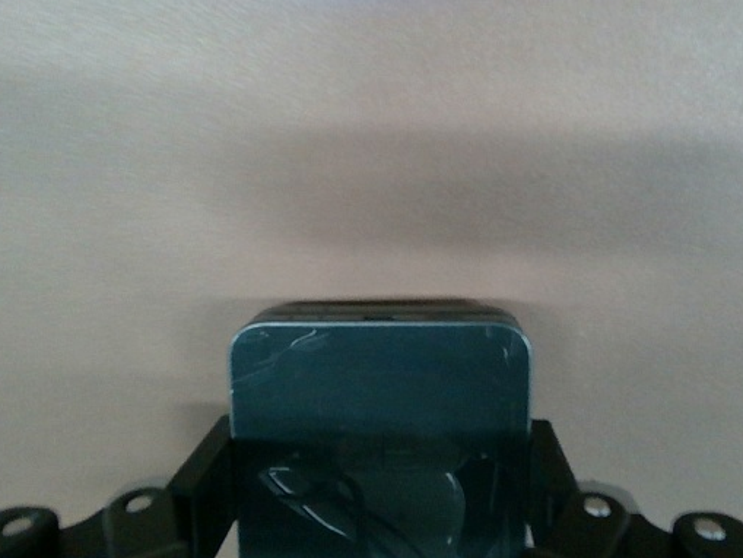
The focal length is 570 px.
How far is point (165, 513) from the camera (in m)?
0.108
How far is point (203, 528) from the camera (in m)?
0.123
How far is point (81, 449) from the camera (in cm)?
15.5
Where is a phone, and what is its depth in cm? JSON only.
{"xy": [383, 409], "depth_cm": 13.7}
